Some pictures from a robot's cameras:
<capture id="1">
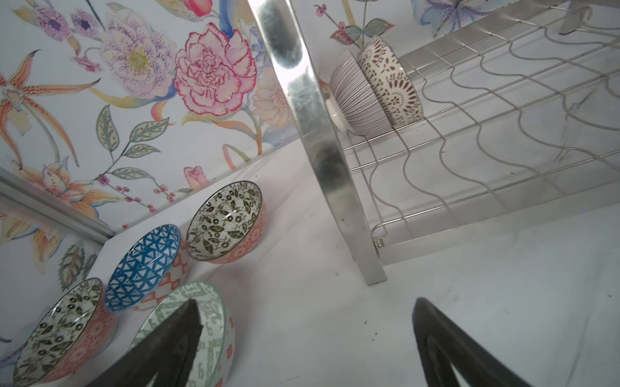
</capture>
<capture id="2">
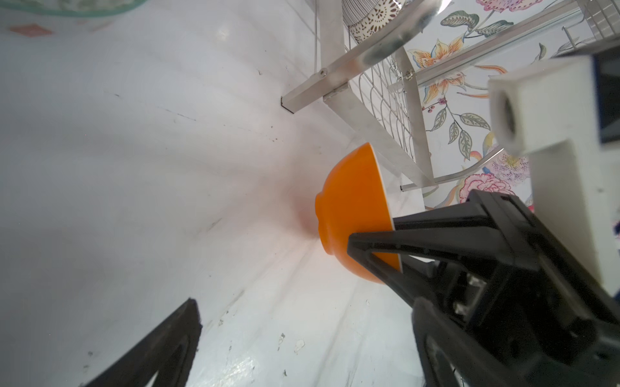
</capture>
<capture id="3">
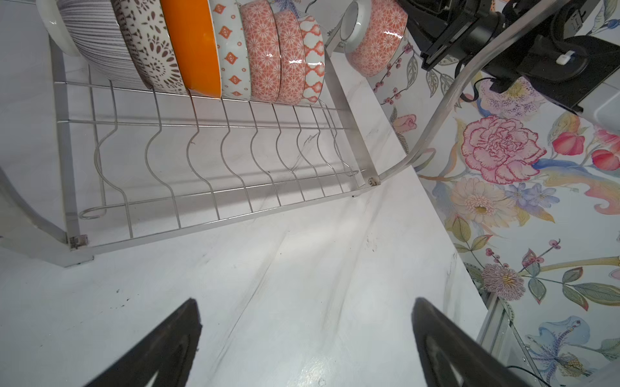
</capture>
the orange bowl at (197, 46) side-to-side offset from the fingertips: Left by 0.11 m.
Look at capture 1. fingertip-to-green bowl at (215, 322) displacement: Left by 0.10 m, then down by 0.15 m, then forward by 0.10 m.
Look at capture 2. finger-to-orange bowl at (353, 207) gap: 0.08 m.
